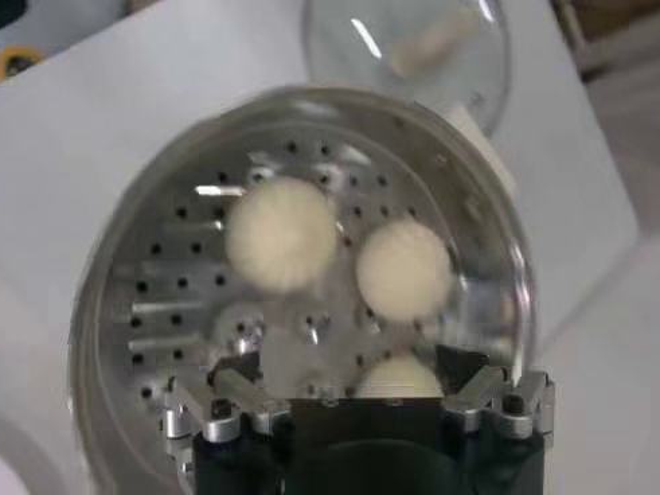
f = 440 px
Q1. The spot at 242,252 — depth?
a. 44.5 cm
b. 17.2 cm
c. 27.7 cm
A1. c. 27.7 cm

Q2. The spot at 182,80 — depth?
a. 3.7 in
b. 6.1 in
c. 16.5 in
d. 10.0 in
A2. c. 16.5 in

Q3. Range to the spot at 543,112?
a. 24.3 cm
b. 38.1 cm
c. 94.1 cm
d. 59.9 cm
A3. d. 59.9 cm

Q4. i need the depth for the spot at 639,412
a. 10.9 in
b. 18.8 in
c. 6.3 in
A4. b. 18.8 in

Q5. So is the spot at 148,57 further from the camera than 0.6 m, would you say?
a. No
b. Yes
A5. a. No

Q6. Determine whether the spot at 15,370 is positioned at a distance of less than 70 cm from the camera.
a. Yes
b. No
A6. a. Yes

